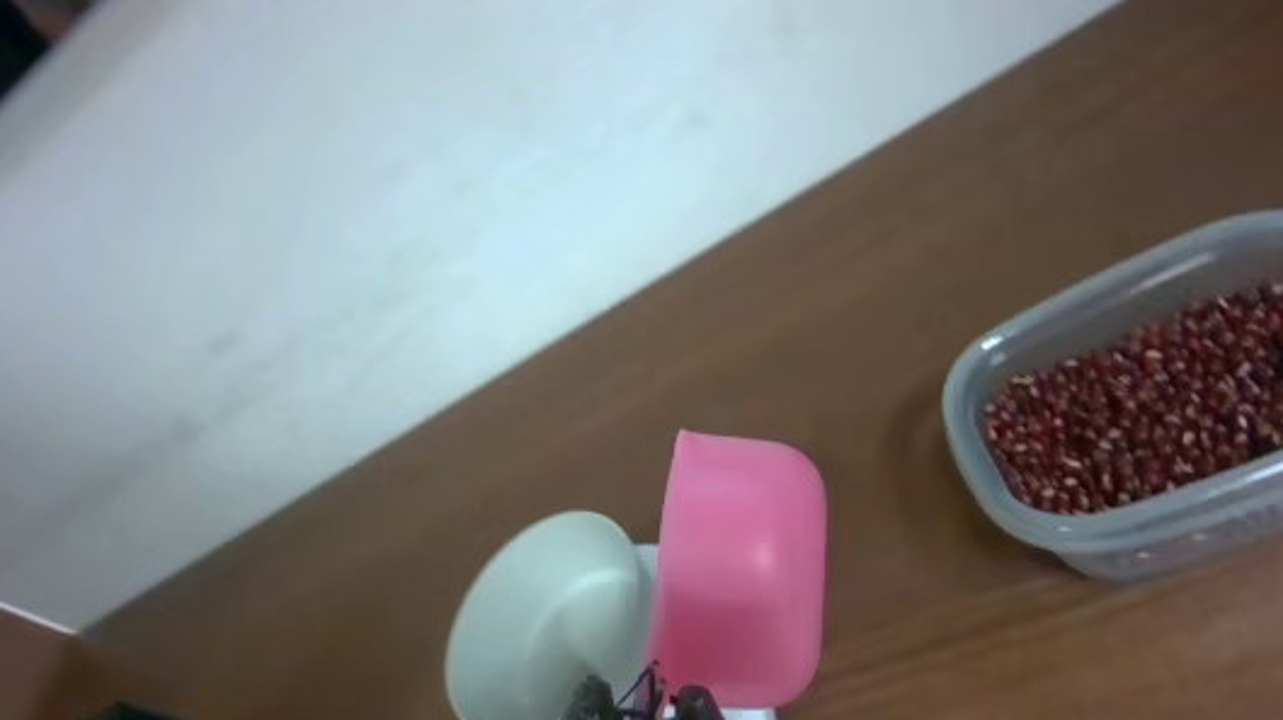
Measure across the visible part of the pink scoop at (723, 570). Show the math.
Real span ≈ 2.4 cm
Edge pixels: (660, 565), (824, 580)
Span in the image = √((824 − 660)² + (580 − 565)²) = 165 px
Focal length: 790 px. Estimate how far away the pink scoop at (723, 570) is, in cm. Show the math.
Depth = focal length × real span / span in the image = 790 × 2.4 / 165 = 11.5 cm
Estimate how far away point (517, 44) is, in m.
0.548
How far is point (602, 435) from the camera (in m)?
0.598
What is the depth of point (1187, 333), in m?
0.328
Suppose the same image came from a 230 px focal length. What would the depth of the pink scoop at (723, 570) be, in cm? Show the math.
Depth = focal length × real span / span in the image = 230 × 2.4 / 165 = 3.3 cm
